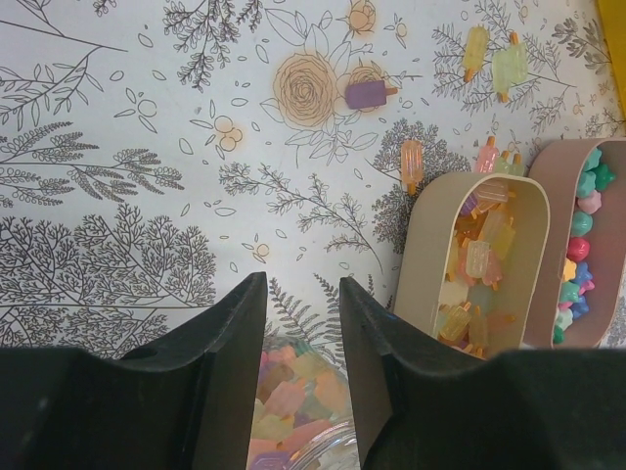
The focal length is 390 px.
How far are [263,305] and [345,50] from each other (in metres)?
0.16

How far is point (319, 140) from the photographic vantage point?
22.3cm

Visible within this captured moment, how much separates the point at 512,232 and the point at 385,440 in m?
0.26

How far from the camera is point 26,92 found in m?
0.16

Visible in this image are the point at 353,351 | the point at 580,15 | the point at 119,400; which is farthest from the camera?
the point at 580,15

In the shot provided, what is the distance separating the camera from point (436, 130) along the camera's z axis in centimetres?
26.2

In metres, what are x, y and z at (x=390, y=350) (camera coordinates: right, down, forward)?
(0.017, 0.023, 0.078)

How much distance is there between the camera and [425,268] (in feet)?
0.80

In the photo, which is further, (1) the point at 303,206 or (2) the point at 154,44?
(1) the point at 303,206

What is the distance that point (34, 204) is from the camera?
16.6 cm

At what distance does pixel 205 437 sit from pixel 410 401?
0.121ft

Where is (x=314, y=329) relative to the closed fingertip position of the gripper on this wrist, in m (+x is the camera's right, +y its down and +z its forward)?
(0.007, 0.041, 0.101)

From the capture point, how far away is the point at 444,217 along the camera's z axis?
23.2cm

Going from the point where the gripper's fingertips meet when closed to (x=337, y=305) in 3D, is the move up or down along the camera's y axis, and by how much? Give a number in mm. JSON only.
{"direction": "down", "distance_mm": 26}

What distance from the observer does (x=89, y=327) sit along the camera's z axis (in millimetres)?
187

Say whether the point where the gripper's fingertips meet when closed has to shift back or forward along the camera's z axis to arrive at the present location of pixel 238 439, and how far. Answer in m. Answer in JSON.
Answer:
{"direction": "back", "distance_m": 0.054}

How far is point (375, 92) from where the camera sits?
0.752 ft

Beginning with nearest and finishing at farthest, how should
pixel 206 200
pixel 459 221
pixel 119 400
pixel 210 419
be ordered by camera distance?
pixel 119 400, pixel 210 419, pixel 206 200, pixel 459 221

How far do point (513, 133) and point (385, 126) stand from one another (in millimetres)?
126

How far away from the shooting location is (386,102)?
0.787 ft

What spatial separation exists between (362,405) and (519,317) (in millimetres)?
243

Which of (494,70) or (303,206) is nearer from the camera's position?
(303,206)

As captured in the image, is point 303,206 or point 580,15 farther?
point 580,15

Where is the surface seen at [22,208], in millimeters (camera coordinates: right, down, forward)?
(-123, -13, 165)

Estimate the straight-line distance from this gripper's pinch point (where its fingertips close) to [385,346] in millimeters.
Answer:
71

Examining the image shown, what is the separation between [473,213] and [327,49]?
150mm

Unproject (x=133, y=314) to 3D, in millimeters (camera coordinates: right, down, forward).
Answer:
(-88, 39, 195)
